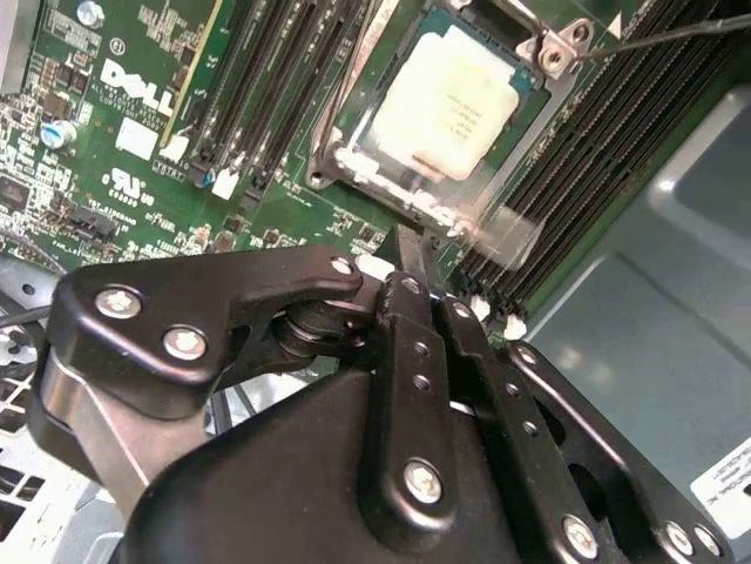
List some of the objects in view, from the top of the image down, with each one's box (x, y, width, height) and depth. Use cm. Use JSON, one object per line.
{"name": "black memory slot", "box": [234, 0, 93, 159], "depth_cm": 16.1}
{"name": "black memory slot", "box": [212, 0, 81, 150], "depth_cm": 15.9}
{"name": "black memory slot", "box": [257, 0, 102, 183], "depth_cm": 17.5}
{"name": "green motherboard", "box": [0, 0, 650, 269], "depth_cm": 18.3}
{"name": "black memory slot", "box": [195, 0, 62, 139], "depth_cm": 15.7}
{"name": "clear plastic piece", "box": [333, 16, 208, 253], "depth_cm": 17.7}

